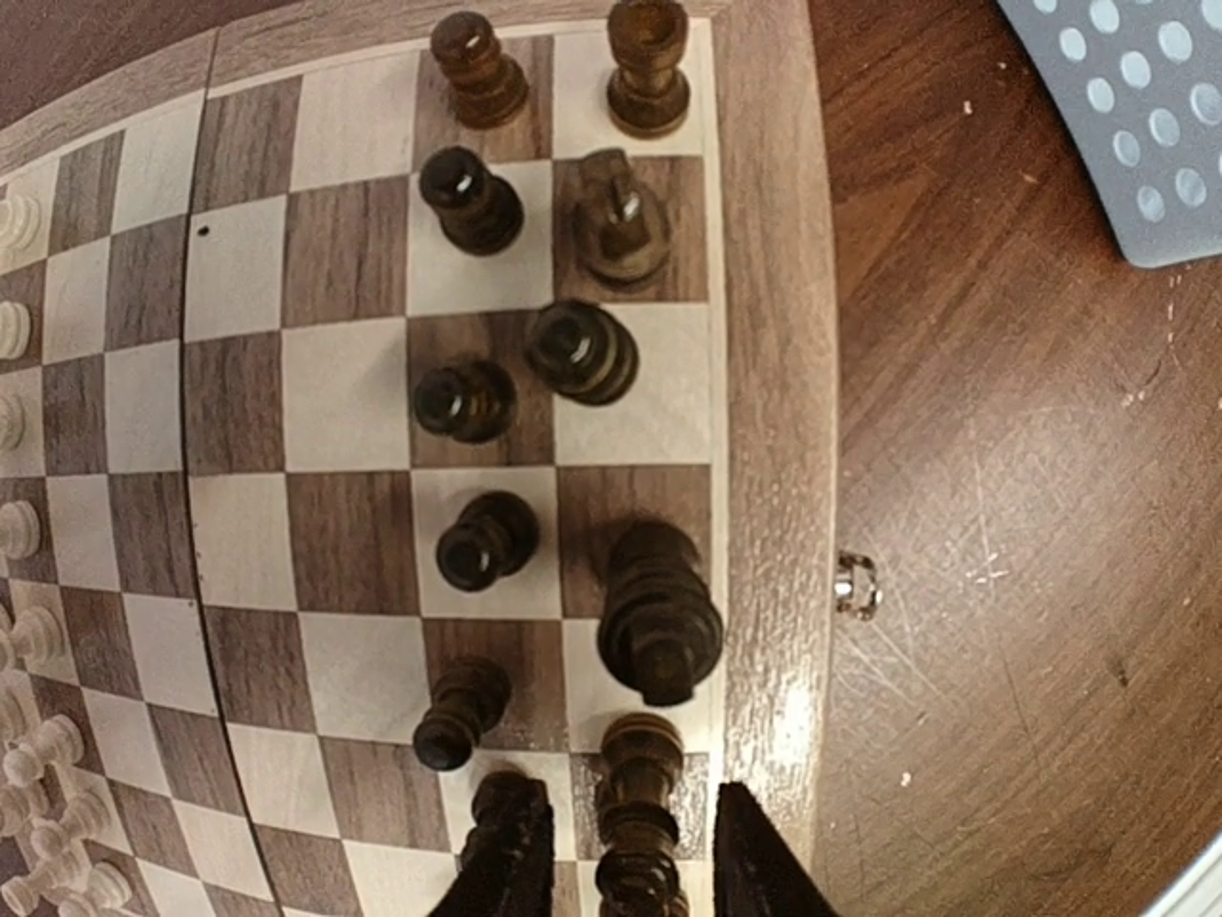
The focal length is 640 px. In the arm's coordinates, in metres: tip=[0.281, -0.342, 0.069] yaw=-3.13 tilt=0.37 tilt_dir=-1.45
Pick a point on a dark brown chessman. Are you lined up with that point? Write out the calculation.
Dark brown chessman: pixel (489, 90)
Going straight down, the gripper lands at: (638, 760)
Gap right in the image ≈ -0.029 m
Gap up in the image ≈ 0.125 m
Image right, in the arm's axes = (cos(yaw), sin(yaw)) = (cos(-3.13), sin(-3.13)) = (-1.000, -0.012)
Image up, in the arm's axes = (-sin(yaw), cos(yaw)) = (0.012, -1.000)
Move = gap right × image right + gap up × image up = -0.029 × (-1.000, -0.012) + 0.125 × (0.012, -1.000) = (0.031, -0.125) m
New position = tip + move = (0.281, -0.342) + (0.031, -0.125) = (0.312, -0.467) m
Distance to move = √(0.031² + (-0.125)²) = 0.129 m
Lined up (within 0.02 m)? 0.129 ≥ 0.02, so no
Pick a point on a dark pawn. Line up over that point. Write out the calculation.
Dark pawn: pixel (478, 209)
Going straight down, the gripper lands at: (638, 760)
Gap right in the image ≈ -0.027 m
Gap up in the image ≈ 0.097 m
Image right, in the arm's axes = (cos(yaw), sin(yaw)) = (cos(-3.13), sin(-3.13)) = (-1.000, -0.012)
Image up, in the arm's axes = (-sin(yaw), cos(yaw)) = (0.012, -1.000)
Move = gap right × image right + gap up × image up = -0.027 × (-1.000, -0.012) + 0.097 × (0.012, -1.000) = (0.028, -0.097) m
New position = tip + move = (0.281, -0.342) + (0.028, -0.097) = (0.309, -0.439) m
Distance to move = √(0.028² + (-0.097)²) = 0.101 m
Lined up to begin with (within 0.02 m)? 0.101 ≥ 0.02, so no
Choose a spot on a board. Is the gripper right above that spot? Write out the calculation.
Board: pixel (302, 291)
Going straight down, the gripper lands at: (638, 760)
Gap right in the image ≈ -0.072 m
Gap up in the image ≈ 0.091 m
Image right, in the arm's axes = (cos(yaw), sin(yaw)) = (cos(-3.13), sin(-3.13)) = (-1.000, -0.012)
Image up, in the arm's axes = (-sin(yaw), cos(yaw)) = (0.012, -1.000)
Move = gap right × image right + gap up × image up = -0.072 × (-1.000, -0.012) + 0.091 × (0.012, -1.000) = (0.073, -0.090) m
New position = tip + move = (0.281, -0.342) + (0.073, -0.090) = (0.354, -0.432) m
Distance to move = √(0.073² + (-0.090)²) = 0.116 m
Lined up (within 0.02 m)? 0.116 ≥ 0.02, so no
